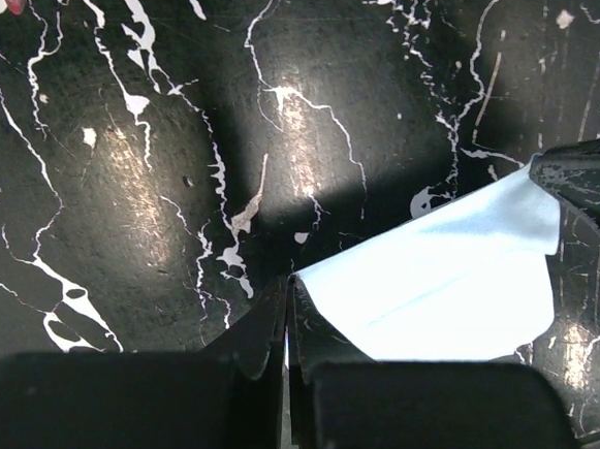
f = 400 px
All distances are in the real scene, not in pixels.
Between the spot at pixel (36, 54) and the spot at pixel (23, 19), how far is it? Roughly 10 mm in a straight line.
The spot at pixel (23, 19) or the spot at pixel (591, 19): which one is nearer the camera? The spot at pixel (23, 19) is closer.
What distance is the spot at pixel (240, 116) from the camera at? Close to 152 mm.
the depth at the spot at pixel (58, 55)? 134 mm.
Which is closer to where the photo was taken from, the spot at pixel (149, 203) or the spot at pixel (520, 399)? That's the spot at pixel (520, 399).
What's the distance to the spot at pixel (36, 54) from the camera position? Somewhere near 133 mm.
What is the Euclidean distance between the spot at pixel (520, 399) and the spot at pixel (58, 55)? It comes to 159 mm.
